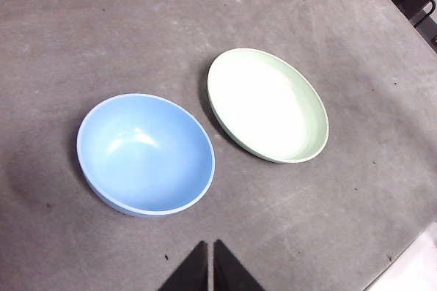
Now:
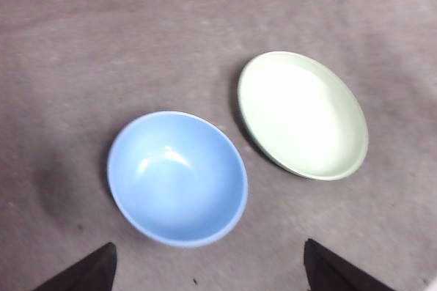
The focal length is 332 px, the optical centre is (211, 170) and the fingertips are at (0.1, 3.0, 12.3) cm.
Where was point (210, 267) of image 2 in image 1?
[181, 243]
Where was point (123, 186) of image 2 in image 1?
[93, 161]
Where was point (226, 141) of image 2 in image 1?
[195, 122]
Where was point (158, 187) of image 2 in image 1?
[128, 166]
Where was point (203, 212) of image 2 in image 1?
[173, 189]
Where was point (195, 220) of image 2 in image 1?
[165, 197]
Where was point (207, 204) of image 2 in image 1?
[177, 182]
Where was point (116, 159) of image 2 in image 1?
[85, 135]
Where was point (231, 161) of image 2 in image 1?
[199, 141]
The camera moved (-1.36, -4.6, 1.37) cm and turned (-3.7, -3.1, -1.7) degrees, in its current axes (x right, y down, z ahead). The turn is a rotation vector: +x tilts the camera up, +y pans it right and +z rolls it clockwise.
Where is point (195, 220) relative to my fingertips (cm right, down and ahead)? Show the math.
Same point in image 1: (165, 197)
Lens distortion: small
Without the rotation = (165, 197) rotated by (3.7, 3.1, 1.7) degrees = (183, 174)
Parallax in y = 174 − 220 = -46 px
Pixels from centre = 174 − 170 = 4 px
Depth = (focal length × move down − pixels from centre × move ahead) / parallax = (332 × (-4.6) − 4 × 1.37) / (-46) = (-1527.2 − 5.48) / (-46) = -1532.68 / (-46) = 33.3 cm
Right of the camera = (x − centre x) × depth / focal length = (195 − 211) × 33.3 / 332 = -1.6 cm
Down from the camera = (y − centre y) × depth / focal length = (220 − 170) × 33.3 / 332 = 5.0 cm
Offset = (right, down, depth) − fingertips = (-1.6, 5.0, 33.3) − (0.1, 3.0, 12.3) = (-1.7, 2.0, 21.0) cm
Would the fingertips close on that exact spot? no
